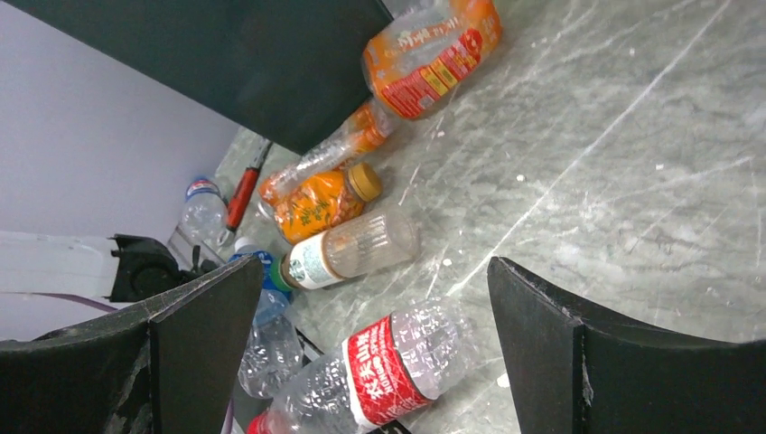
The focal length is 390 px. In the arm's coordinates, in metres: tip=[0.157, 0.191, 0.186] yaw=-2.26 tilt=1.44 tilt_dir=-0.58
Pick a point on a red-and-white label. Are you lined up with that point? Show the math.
Red-and-white label: pixel (387, 397)
Where the gripper would land, going straight down: (545, 343)
Offset right in the picture ≈ -0.102 m
Offset up in the picture ≈ -0.031 m
Picture right, in the arm's axes = (cos(yaw), sin(yaw)) = (cos(-2.26), sin(-2.26)) = (-0.636, -0.772)
Picture up, in the arm's axes = (-sin(yaw), cos(yaw)) = (0.772, -0.636)
Move = offset right * picture right + offset up * picture up = -0.102 * (-0.636, -0.772) + (-0.031) * (0.772, -0.636) = (0.041, 0.098) m
New position = tip + move = (0.157, 0.191) + (0.041, 0.098) = (0.198, 0.289) m
Length of the move = sqrt(0.041^2 + 0.098^2) = 0.106 m
Lined up (within 0.02 m)? 0.106 >= 0.02, so no
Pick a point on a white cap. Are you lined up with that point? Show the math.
White cap: pixel (243, 241)
Where the gripper would land, going straight down: (545, 343)
Offset right in the picture ≈ -0.348 m
Offset up in the picture ≈ 0.167 m
Picture right, in the arm's axes = (cos(yaw), sin(yaw)) = (cos(-2.26), sin(-2.26)) = (-0.636, -0.772)
Picture up, in the arm's axes = (-sin(yaw), cos(yaw)) = (0.772, -0.636)
Move = offset right * picture right + offset up * picture up = -0.348 * (-0.636, -0.772) + 0.167 * (0.772, -0.636) = (0.350, 0.162) m
New position = tip + move = (0.157, 0.191) + (0.350, 0.162) = (0.507, 0.353) m
Length of the move = sqrt(0.350^2 + 0.162^2) = 0.386 m
Lined up (within 0.02 m)? 0.386 >= 0.02, so no
